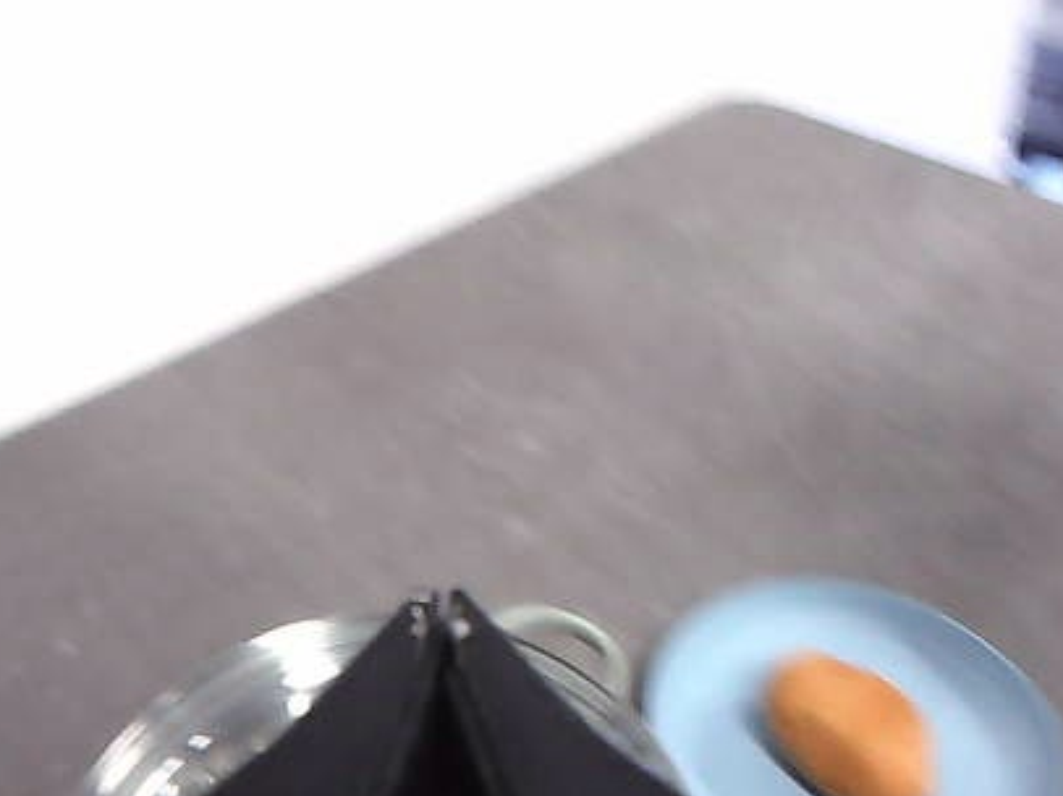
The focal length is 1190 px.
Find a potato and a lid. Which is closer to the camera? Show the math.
Potato: at (852, 737), depth ≈ 55.5 cm
Lid: at (223, 742), depth ≈ 48.3 cm
Comparison: 48.3 < 55.5
Closer to the camera: lid
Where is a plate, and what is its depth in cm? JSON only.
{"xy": [970, 676], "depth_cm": 61.8}
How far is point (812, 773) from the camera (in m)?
0.572
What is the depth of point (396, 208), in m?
1.024
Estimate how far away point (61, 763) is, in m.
0.629
